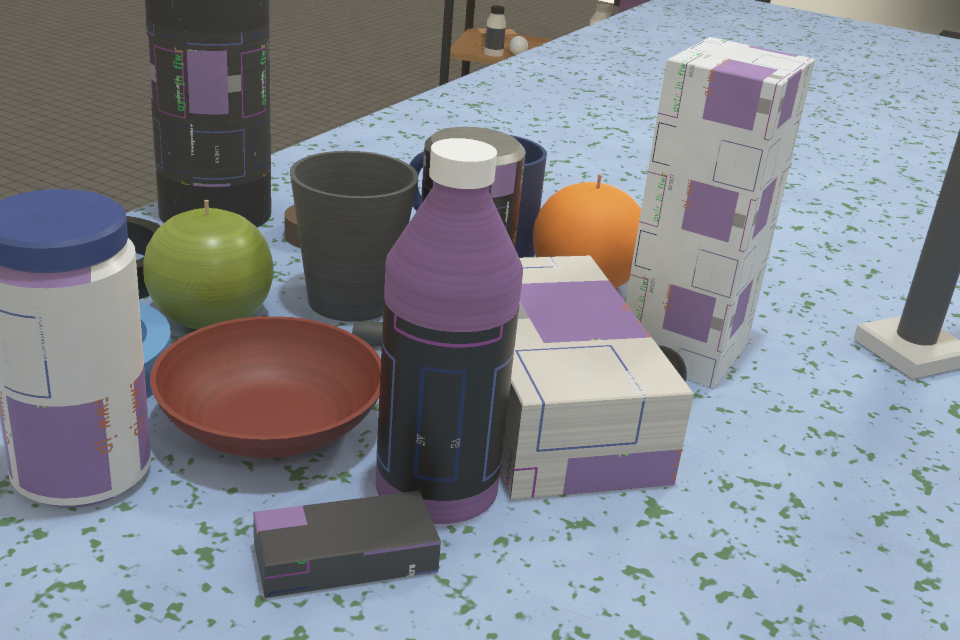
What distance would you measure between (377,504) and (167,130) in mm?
394

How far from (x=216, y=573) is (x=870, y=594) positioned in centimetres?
31.8

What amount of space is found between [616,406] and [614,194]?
0.246 meters

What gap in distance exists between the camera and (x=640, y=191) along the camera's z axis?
98.1 centimetres

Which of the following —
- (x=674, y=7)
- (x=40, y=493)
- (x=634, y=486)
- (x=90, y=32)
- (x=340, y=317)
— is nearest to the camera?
(x=40, y=493)

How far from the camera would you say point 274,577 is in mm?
487

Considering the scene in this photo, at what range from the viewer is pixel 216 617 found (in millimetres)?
479

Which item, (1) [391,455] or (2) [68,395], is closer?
(2) [68,395]

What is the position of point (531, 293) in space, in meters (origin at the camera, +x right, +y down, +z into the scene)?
(0.031, -0.016, 0.648)

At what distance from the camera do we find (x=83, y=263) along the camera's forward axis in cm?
47.5

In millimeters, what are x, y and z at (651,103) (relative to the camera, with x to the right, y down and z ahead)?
(196, -247, 1225)

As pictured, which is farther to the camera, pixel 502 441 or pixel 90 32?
pixel 90 32

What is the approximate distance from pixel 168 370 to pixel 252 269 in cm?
9.5

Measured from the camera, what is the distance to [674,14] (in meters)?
1.645

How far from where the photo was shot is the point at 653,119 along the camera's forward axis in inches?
46.19

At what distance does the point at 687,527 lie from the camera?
0.563 m

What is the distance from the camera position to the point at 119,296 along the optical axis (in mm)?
495
